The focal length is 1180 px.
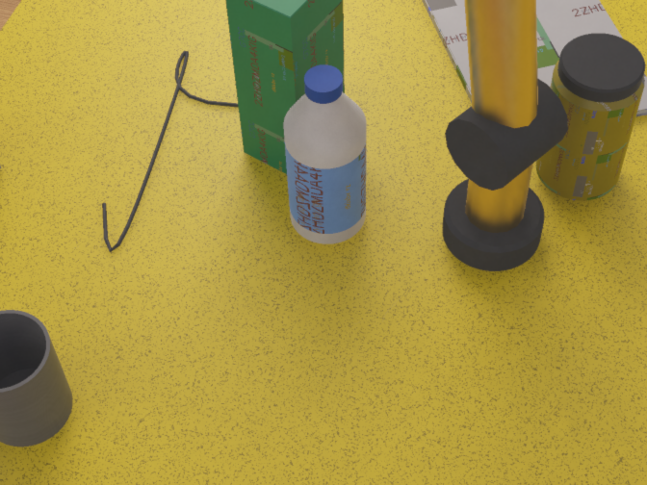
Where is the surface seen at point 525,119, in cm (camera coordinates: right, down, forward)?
(15.3, -9.3, 89.5)

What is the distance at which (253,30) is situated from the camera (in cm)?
95.8

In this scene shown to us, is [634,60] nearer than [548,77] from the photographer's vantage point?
Yes

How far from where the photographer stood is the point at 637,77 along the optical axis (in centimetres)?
95.2

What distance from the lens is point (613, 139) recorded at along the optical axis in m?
0.990

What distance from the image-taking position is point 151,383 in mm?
958

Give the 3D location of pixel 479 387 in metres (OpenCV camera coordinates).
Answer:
(0.126, 0.117, 0.949)

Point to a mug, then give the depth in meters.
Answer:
[1, 365], 0.946 meters

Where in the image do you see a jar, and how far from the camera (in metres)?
(595, 114), 0.963 metres

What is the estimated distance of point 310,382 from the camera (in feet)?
3.132

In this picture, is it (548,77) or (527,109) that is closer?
(527,109)

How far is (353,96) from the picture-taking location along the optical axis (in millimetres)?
1143

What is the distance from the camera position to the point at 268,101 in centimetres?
101.9

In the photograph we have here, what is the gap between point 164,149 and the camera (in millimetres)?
1108

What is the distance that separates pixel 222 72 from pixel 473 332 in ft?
1.249

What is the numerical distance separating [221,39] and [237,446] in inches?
18.03

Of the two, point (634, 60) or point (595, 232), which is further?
point (595, 232)

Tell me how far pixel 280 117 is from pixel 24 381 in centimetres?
32.4

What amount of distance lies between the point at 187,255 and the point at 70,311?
0.368ft

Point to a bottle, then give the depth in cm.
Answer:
[325,160], 94.6 cm
